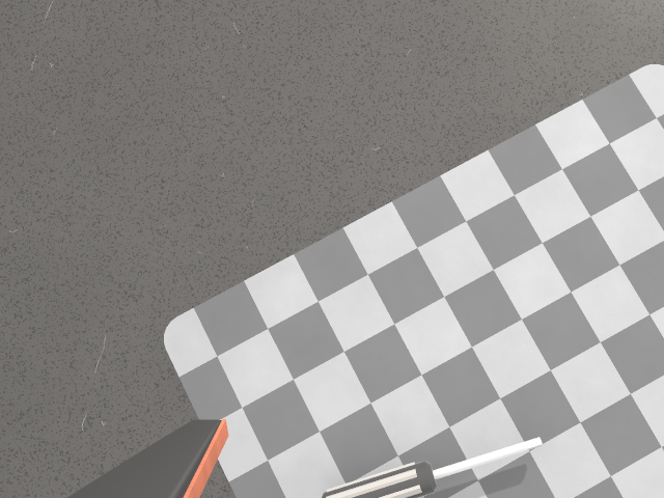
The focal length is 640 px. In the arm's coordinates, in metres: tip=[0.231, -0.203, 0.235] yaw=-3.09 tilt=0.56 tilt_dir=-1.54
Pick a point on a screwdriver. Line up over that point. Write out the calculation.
Screwdriver: pixel (418, 476)
Spot straight below the gripper: (439, 374)
Offset right in the picture: about -0.013 m
Offset up in the picture: about -0.064 m
Picture right, in the arm's axes = (cos(yaw), sin(yaw)) = (cos(-3.09), sin(-3.09)) = (-0.999, -0.052)
Picture up, in the arm's axes = (-sin(yaw), cos(yaw)) = (0.052, -0.999)
Move = offset right * picture right + offset up * picture up = -0.013 * (-0.999, -0.052) + (-0.064) * (0.052, -0.999) = (0.010, 0.065) m
New position = tip + move = (0.231, -0.203) + (0.010, 0.065) = (0.241, -0.138) m
Length of the move = sqrt(0.010^2 + 0.065^2) = 0.066 m
Lined up before moving (within 0.02 m)? 0.066 >= 0.02, so no
